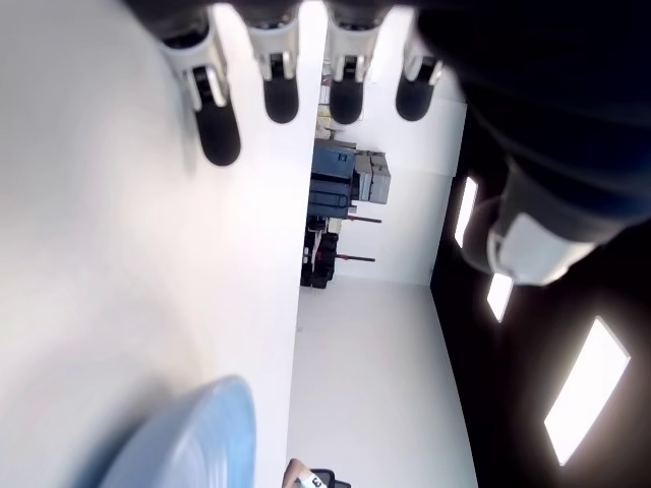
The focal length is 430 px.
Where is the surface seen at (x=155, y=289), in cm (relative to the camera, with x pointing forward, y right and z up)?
(12.7, -5.4, -1.1)

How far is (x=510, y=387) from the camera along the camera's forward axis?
11.707 ft

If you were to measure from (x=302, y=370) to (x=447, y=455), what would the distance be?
5.361ft

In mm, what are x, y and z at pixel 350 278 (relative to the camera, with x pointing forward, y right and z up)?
(5531, 333, -320)

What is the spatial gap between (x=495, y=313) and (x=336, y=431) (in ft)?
6.342

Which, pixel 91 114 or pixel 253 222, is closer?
pixel 91 114

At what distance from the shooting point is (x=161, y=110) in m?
0.109

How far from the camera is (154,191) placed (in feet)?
0.378

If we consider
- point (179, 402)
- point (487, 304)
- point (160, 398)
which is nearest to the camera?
point (179, 402)

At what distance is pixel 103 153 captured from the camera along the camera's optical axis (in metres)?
0.084

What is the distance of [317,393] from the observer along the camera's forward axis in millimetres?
3820

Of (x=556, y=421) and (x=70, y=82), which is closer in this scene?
(x=70, y=82)

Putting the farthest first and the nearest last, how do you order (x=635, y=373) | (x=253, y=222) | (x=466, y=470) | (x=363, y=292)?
(x=363, y=292)
(x=466, y=470)
(x=635, y=373)
(x=253, y=222)

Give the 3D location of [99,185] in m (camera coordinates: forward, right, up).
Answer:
(0.085, -0.051, 0.015)

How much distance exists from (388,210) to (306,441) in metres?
2.878

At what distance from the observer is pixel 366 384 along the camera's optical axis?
4043 mm

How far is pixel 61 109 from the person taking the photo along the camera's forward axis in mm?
64

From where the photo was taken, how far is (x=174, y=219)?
0.136 meters

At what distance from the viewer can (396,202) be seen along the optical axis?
5.014 meters

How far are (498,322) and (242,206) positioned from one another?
4.190 meters

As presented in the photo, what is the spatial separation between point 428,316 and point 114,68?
5.283 m

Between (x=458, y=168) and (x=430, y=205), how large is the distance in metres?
0.579

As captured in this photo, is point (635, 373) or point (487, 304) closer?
point (635, 373)
